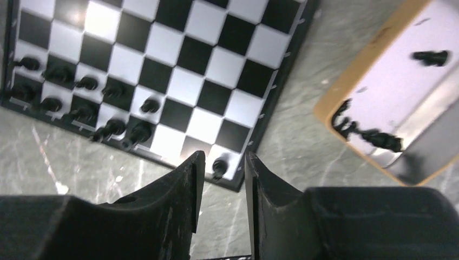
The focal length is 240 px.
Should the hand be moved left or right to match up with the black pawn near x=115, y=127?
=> left
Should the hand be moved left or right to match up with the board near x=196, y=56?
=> left
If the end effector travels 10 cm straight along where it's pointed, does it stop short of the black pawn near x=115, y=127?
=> No
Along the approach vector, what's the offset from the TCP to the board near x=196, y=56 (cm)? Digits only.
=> 12.0
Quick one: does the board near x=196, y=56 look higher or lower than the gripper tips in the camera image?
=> Higher
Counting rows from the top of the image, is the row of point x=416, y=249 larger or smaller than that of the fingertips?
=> Larger
